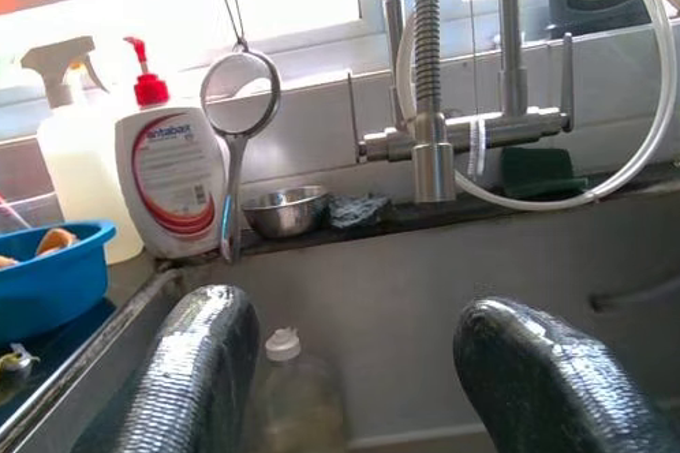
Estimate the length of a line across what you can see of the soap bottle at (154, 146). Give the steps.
Actual size ≈ 8.9 cm
Endpoints: (117, 151), (217, 140)
Apparent size = √((217 − 117)² + (151 − 140)²) = 101 px
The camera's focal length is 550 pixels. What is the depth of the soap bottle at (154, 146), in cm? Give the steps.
Distance = focal length × actual size ÷ apparent size = 550 × 8.9 ÷ 101 = 48.5 cm
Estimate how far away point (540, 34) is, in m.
0.562
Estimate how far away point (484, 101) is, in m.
0.504
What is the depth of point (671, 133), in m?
0.504
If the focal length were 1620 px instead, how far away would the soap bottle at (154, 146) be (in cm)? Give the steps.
Distance = focal length × actual size ÷ apparent size = 1620 × 8.9 ÷ 101 = 142.8 cm
